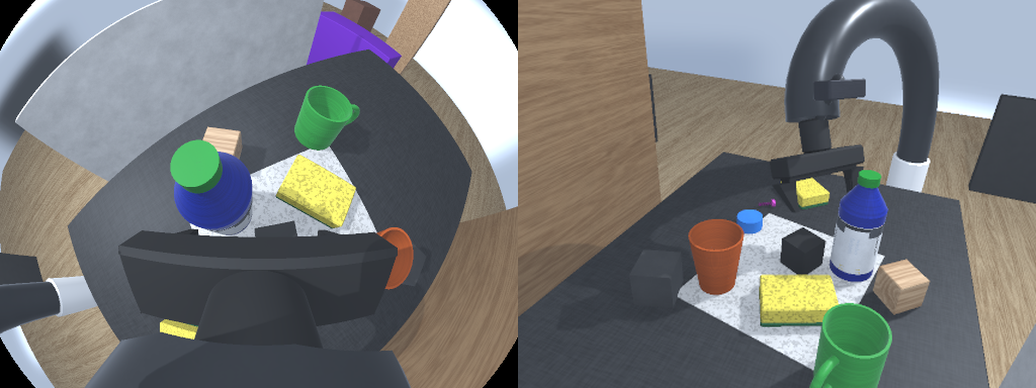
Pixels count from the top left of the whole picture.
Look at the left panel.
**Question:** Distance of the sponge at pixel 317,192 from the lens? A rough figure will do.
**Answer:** 237mm

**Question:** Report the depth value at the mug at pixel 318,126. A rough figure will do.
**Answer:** 232mm

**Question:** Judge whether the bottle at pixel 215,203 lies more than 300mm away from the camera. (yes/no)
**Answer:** No

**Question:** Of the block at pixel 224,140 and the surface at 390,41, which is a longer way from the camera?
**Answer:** The surface at 390,41

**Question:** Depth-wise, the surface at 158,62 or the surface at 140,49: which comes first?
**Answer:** The surface at 140,49

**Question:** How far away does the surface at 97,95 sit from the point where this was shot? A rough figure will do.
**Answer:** 287mm

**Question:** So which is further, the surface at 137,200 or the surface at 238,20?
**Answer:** The surface at 238,20

